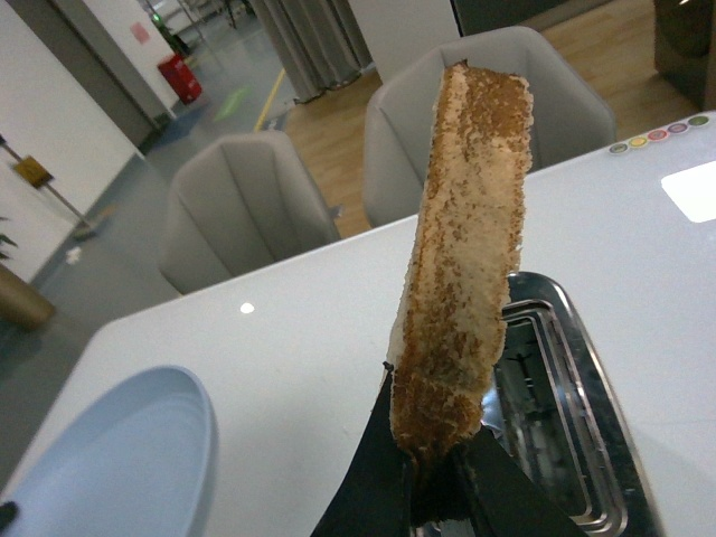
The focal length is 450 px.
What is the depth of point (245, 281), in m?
0.873
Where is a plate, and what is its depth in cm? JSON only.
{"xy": [128, 470], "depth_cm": 29.6}
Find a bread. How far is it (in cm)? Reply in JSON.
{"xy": [449, 329], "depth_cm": 7.3}
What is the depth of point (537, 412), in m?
0.328
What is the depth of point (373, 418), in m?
0.079
